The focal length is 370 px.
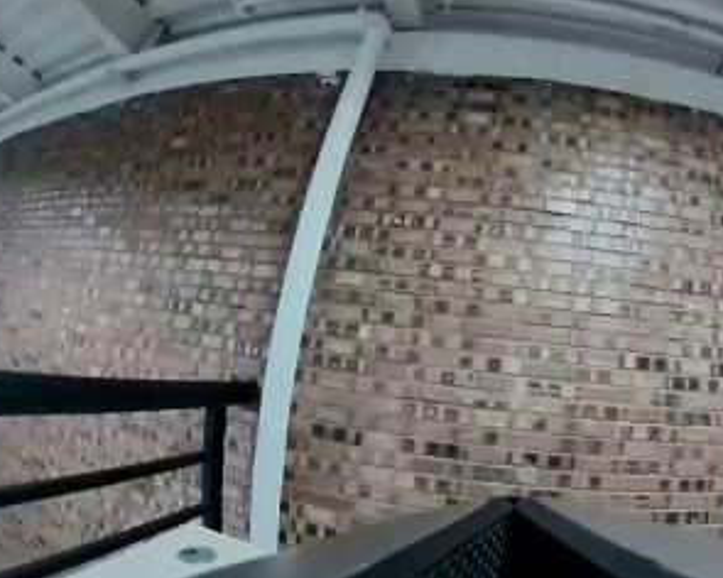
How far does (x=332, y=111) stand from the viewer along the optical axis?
1.656 metres

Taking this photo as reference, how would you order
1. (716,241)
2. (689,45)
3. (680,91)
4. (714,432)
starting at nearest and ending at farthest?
(714,432) < (716,241) < (680,91) < (689,45)

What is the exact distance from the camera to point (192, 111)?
1.987 m

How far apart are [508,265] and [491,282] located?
8.8 cm

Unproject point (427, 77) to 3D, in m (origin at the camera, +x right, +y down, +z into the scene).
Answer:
(0.233, -0.943, 1.554)

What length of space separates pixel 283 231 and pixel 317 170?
1.031ft

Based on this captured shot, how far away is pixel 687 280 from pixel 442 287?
35.97 inches

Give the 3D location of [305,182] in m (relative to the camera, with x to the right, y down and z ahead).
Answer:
(-0.240, -0.432, 1.590)

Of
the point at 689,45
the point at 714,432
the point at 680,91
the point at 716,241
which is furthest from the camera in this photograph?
the point at 689,45

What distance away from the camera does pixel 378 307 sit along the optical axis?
1.344 m

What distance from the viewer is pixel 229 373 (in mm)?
1496

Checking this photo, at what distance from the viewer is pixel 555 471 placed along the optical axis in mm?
1000

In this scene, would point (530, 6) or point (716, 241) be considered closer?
point (716, 241)

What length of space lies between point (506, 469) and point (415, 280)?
72.3 cm

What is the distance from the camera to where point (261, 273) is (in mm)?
1550

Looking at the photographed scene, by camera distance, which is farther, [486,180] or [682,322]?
[486,180]

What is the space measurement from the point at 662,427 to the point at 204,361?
5.722 ft

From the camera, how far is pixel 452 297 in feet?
4.139

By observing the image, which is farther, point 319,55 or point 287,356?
point 319,55

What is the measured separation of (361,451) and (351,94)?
1314 mm

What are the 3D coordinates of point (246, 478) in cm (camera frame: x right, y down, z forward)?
(-47.0, 69.0, 137.3)

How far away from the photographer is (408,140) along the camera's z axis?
148.7 centimetres

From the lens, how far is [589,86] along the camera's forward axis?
1297mm
